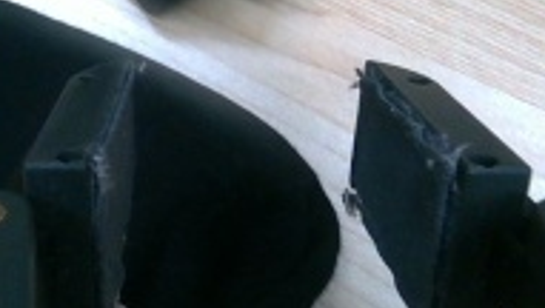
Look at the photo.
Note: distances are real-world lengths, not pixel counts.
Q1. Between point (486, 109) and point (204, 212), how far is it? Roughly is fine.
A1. Approximately 8 cm.

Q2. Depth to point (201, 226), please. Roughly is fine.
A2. Roughly 13 cm.

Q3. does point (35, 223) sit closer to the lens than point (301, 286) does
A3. yes

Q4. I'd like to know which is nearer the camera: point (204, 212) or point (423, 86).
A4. Point (423, 86) is closer.

